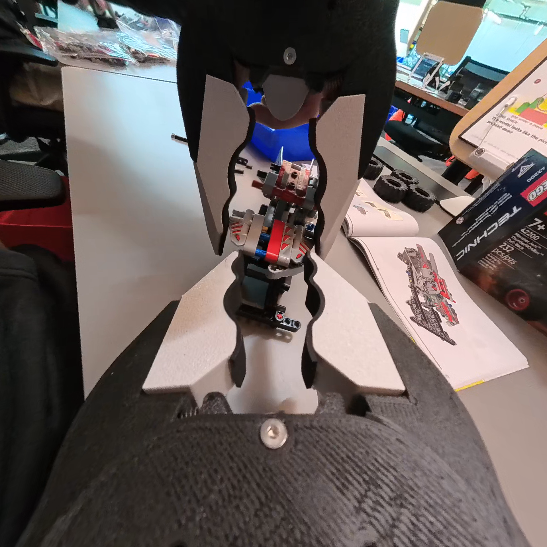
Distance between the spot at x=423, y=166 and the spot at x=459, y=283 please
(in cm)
44.8 cm
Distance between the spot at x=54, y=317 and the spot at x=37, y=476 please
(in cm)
10.4 cm
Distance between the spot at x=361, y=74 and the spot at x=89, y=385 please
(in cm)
22.4 cm
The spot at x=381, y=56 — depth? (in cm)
10.5 cm
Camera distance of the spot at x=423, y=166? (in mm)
606 mm
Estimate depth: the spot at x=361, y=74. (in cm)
10.9 cm
